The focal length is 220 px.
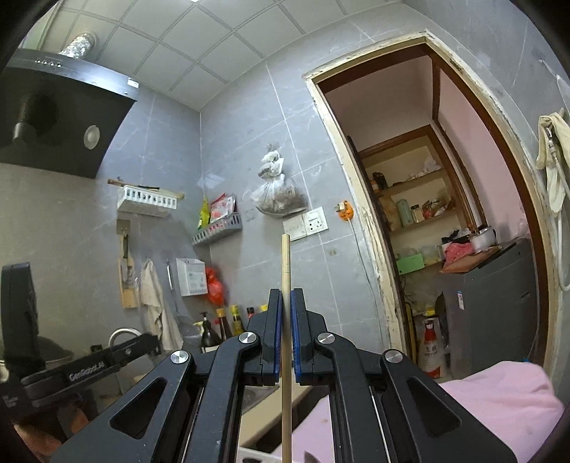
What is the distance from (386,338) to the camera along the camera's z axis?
0.628 metres

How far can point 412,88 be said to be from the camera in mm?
1353

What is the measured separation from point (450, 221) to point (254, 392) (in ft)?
6.557

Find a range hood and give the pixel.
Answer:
(53, 118)

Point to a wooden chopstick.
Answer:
(286, 271)

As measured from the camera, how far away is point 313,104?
845 mm

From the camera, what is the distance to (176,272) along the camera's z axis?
880 mm

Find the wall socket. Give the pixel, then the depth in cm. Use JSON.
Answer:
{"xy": [306, 223], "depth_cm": 81.0}

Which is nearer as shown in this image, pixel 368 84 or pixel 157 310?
pixel 157 310

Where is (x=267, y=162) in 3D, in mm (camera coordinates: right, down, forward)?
(-62, -302, 844)

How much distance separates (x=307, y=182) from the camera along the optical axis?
830mm

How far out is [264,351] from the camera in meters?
0.075

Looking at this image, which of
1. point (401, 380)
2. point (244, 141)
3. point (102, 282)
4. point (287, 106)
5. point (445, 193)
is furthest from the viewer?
point (445, 193)

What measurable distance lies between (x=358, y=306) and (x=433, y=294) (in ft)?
4.647

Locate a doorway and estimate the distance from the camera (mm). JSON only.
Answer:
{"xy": [428, 214], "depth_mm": 1649}

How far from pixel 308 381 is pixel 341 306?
70.8cm

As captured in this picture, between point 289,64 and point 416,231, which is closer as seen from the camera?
point 289,64

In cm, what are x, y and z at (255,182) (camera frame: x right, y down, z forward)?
(-12.1, -24.8, 96.5)

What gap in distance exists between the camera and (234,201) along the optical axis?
3.306 feet

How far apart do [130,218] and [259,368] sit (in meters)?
0.936

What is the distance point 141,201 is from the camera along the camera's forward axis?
705 millimetres
